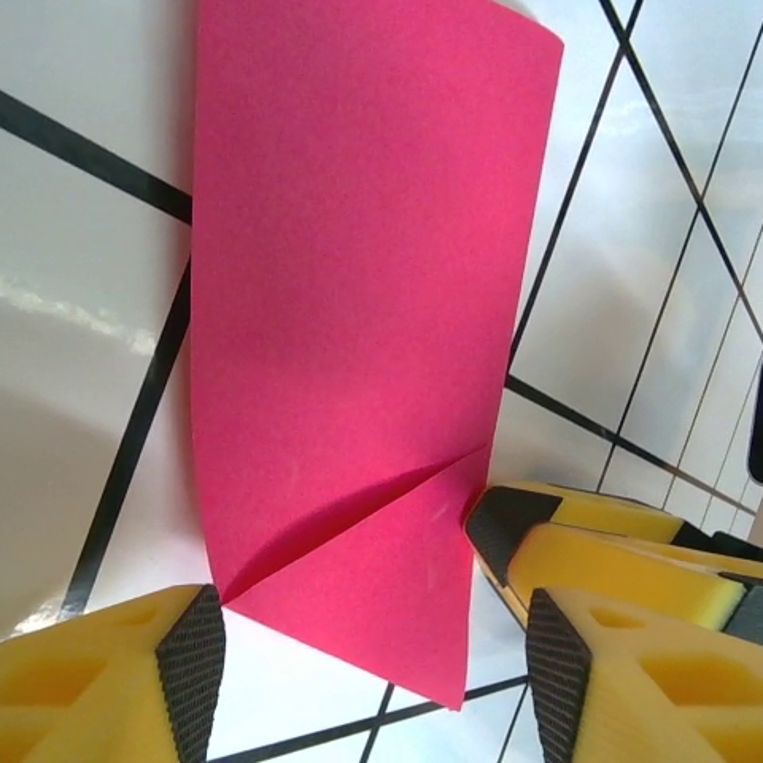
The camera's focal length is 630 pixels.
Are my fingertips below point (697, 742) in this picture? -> No.
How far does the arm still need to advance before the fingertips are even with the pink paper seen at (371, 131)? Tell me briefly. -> The pink paper: 5.3 centimetres.
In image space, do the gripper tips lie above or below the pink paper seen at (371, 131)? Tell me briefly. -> In the image, the gripper tips are below the pink paper seen at (371, 131).
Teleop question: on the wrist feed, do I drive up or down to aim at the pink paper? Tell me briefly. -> Shift up.
